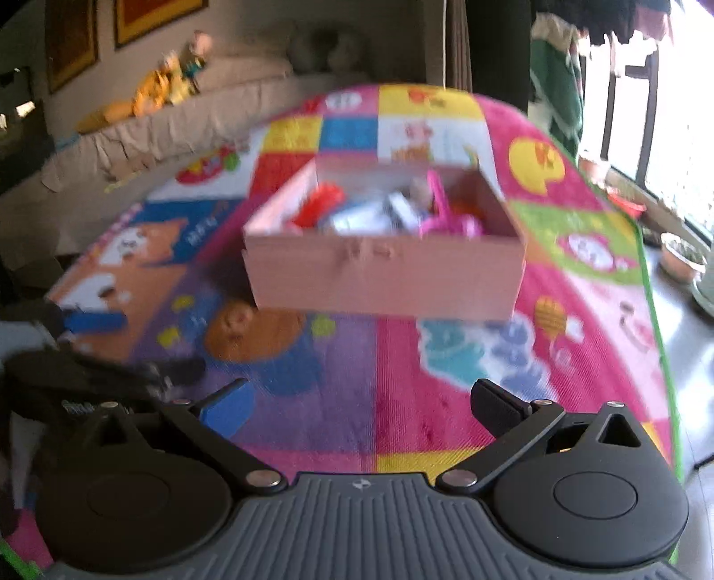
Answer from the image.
Would you say the box located at 384,272 or the point at 134,113 is farther from the camera? Answer in a sentence. -> The point at 134,113 is the farther one.
How far are the box located at 384,272 and the point at 104,157 from each other? Report lengths in meters. Tell me briefly. -> approx 1.947 metres
From the camera's viewpoint, is the point at 104,157 closer in than the point at 599,220? -> no
Distance from the point at 134,113 to the point at 599,220? Report lengths in meters. Answer in a sentence. -> It comes to 2.003 metres.
What's the camera depth reading for the point at 591,266? Report lengths in meters. Answer in a sentence. -> That's 0.332 metres.
Camera-to-point at 330,56 range? Report lengths in meters. Answer in a sentence. -> I'd estimate 1.053 metres.
